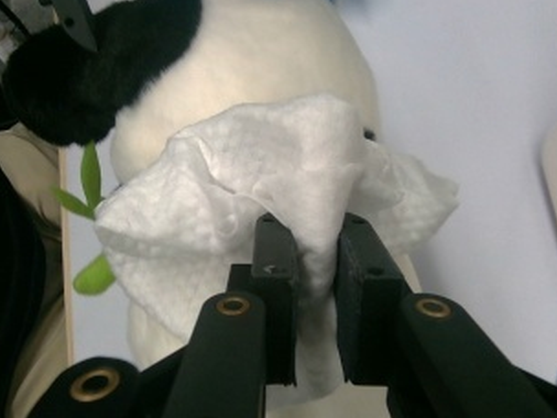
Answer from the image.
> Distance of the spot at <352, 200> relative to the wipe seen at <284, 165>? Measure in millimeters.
I get 22mm.
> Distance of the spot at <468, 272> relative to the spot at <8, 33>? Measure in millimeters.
I get 1322mm.
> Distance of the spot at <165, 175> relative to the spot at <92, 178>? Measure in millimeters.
I get 203mm.
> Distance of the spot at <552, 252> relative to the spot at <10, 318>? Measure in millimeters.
I get 405mm.
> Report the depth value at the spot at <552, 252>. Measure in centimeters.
Looks like 24.4cm.
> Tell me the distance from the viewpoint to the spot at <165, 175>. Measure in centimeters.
9.6cm, roughly.
